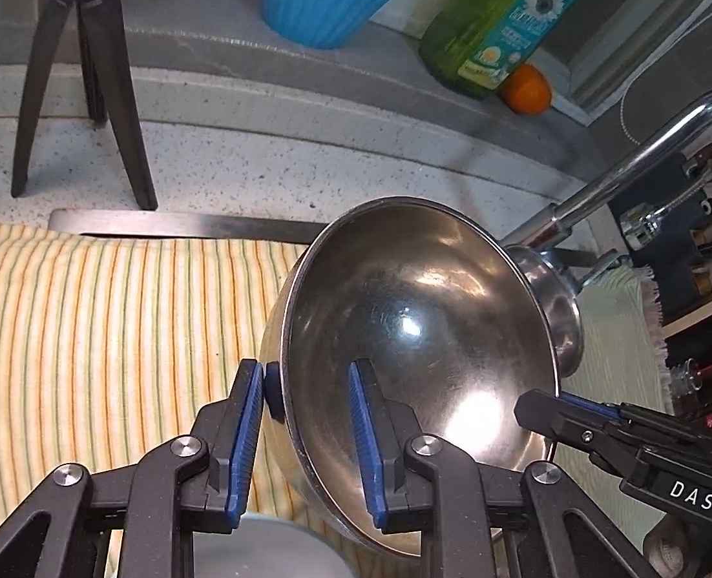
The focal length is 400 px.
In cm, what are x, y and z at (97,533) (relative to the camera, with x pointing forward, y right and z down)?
(5.7, -5.1, 5.2)

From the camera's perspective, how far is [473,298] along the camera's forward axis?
7.74 inches

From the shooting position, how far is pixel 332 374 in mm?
161

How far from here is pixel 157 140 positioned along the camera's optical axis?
278 mm

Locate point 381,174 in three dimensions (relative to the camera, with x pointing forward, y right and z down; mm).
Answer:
(388, 27, -115)

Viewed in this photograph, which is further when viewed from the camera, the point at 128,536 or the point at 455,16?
the point at 455,16

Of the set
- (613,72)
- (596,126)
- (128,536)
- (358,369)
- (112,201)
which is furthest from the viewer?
(596,126)

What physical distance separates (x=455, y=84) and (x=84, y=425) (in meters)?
0.420

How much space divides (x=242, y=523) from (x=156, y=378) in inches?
3.70

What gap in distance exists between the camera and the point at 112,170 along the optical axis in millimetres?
248

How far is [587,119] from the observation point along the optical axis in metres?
0.578

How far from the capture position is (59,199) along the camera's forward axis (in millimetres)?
218

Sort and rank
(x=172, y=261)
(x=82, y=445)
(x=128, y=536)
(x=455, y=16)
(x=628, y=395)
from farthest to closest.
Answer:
(x=628, y=395) → (x=455, y=16) → (x=172, y=261) → (x=82, y=445) → (x=128, y=536)

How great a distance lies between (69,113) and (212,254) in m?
0.186

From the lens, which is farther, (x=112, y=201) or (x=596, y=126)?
(x=596, y=126)

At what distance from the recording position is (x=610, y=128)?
21.79 inches

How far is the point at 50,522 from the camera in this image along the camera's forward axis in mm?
46

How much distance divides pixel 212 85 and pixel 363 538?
0.312 meters

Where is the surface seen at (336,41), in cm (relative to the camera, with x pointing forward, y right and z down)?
(28.7, -1.1, -20.8)

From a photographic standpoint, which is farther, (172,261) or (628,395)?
(628,395)

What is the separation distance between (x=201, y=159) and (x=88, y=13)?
0.175 m

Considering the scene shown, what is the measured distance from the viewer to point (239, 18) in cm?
26.4

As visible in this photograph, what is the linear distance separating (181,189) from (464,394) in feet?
0.789
